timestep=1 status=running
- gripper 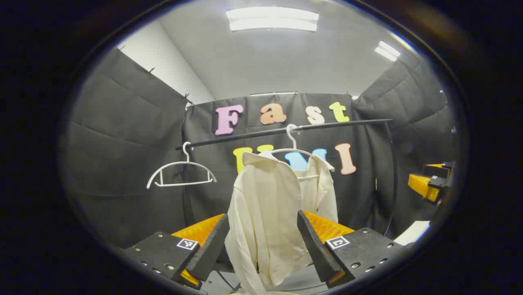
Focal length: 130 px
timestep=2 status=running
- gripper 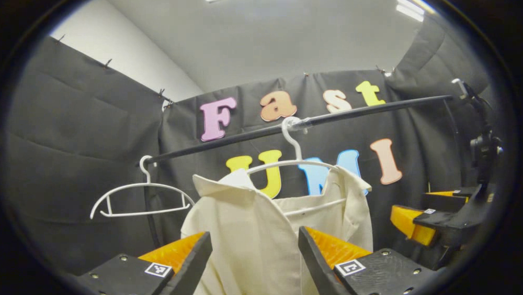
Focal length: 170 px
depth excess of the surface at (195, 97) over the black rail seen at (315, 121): 93.9 centimeters
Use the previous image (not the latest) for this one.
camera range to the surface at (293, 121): 110.5 centimeters
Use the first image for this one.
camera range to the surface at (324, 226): 9.2 centimeters
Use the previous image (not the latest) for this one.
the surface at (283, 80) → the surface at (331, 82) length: 102.5 centimeters
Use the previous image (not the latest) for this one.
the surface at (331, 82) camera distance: 216.6 centimeters
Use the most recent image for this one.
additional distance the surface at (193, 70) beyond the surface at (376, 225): 169.8 centimeters
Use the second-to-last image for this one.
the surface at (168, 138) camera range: 94.2 centimeters
